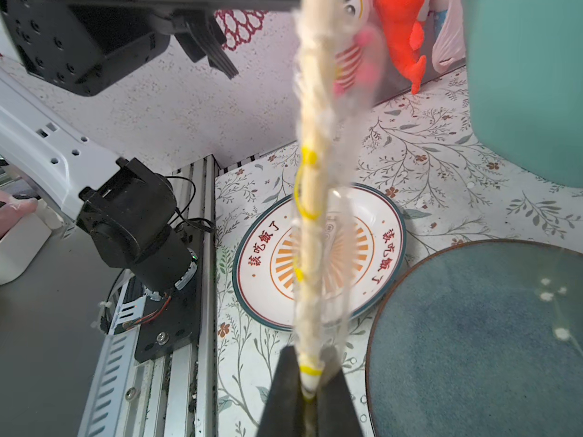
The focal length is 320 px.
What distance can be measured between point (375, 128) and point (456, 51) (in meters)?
0.193

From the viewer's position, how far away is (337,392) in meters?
0.078

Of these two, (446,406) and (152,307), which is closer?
(446,406)

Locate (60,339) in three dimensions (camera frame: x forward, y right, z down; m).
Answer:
(0.432, -0.291, 0.141)

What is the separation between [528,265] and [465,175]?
0.152 m

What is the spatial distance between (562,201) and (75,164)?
0.488 m

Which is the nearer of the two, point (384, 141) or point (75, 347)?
point (75, 347)

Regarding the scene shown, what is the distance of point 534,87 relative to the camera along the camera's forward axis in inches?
11.02

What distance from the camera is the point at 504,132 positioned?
348 millimetres

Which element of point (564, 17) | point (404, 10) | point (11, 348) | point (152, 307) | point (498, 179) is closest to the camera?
point (564, 17)

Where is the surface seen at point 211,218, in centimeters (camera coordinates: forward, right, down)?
(51.5, -12.6, -0.3)

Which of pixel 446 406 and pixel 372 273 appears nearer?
pixel 446 406

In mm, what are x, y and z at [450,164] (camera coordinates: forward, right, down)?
(403, 214, -69)

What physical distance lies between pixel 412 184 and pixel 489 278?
6.45 inches

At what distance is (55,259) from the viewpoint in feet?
1.925

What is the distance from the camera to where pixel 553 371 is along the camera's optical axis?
21.5 centimetres

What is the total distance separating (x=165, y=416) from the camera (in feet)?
1.037

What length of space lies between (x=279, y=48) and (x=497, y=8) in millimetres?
405

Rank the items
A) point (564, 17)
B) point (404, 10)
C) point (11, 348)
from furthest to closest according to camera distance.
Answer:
point (404, 10), point (11, 348), point (564, 17)

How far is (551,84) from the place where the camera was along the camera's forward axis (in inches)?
10.39

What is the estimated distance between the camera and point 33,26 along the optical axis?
0.186 m

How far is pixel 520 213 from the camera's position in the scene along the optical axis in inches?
12.47

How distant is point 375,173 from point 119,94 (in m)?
0.487
